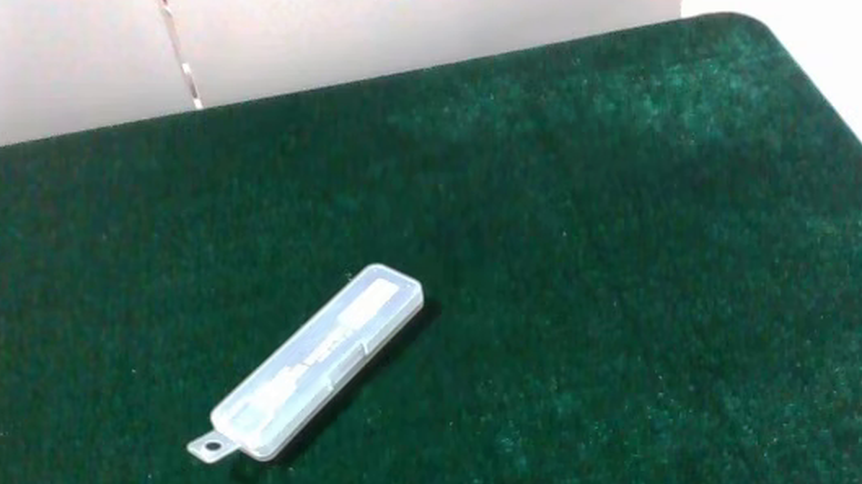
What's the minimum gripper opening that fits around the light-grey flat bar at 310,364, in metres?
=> about 0.039 m
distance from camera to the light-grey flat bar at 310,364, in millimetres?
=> about 486 mm
